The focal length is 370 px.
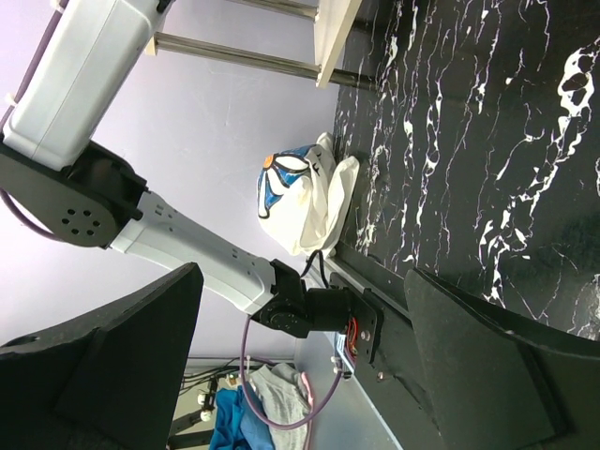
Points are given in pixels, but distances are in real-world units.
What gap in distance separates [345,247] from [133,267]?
17.94 inches

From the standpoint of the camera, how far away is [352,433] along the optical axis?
1.647ft

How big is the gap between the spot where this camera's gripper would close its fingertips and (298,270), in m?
0.704

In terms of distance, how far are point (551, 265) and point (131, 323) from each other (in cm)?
25.1

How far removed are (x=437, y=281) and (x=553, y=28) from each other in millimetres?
243

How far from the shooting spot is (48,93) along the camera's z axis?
287mm

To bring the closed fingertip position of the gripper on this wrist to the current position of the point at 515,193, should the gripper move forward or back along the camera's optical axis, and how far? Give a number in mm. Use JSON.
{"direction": "forward", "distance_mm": 123}

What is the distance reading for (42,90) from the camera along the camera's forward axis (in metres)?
0.285

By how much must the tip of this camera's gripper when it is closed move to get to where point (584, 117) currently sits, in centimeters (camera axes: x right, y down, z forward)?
(17.5, -8.8, 7.5)

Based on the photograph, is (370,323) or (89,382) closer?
(89,382)

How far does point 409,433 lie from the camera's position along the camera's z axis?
1.202 ft

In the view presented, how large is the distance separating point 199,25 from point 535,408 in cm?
79.4

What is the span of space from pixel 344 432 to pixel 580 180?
1.520 feet

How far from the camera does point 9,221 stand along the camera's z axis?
0.702m

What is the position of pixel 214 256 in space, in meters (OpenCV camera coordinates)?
(-0.105, 0.032, 0.430)

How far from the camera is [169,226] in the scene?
1.316 feet

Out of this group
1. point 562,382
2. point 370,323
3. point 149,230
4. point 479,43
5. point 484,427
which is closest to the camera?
point 562,382

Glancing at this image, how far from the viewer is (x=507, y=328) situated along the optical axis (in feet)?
0.275

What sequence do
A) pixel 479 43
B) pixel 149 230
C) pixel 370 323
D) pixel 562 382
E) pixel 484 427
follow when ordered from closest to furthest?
pixel 562 382 → pixel 484 427 → pixel 479 43 → pixel 149 230 → pixel 370 323

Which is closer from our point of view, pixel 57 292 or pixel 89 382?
pixel 89 382

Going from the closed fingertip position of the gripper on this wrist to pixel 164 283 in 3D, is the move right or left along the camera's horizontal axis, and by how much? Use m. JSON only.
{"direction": "left", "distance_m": 0.044}

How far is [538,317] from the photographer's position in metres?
0.243

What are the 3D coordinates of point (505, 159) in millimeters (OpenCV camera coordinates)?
(158, -54, 285)

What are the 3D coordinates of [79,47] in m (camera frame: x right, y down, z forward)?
(-0.170, -0.137, 0.274)

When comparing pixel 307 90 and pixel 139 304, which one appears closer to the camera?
pixel 139 304

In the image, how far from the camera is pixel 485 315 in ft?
0.302

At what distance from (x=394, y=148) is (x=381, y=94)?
0.358 ft
